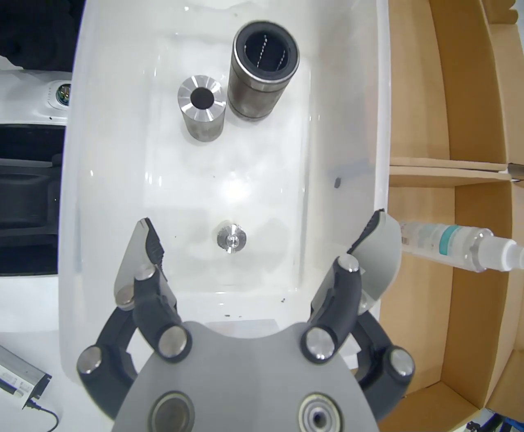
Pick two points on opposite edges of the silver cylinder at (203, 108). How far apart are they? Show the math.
True size: about 3.5 cm
Edges: (180, 108), (225, 108)
Size in pixels = 225 - 180 = 45 px
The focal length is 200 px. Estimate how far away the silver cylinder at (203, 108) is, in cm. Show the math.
Distance from the camera = focal length * true size / size in pixels = 200 * 3.5 / 45 = 15.6 cm
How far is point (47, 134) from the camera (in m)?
0.39
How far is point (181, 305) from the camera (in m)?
0.20
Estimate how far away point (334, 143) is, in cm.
18.3
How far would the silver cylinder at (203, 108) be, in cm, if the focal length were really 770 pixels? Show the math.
Distance from the camera = focal length * true size / size in pixels = 770 * 3.5 / 45 = 59.9 cm
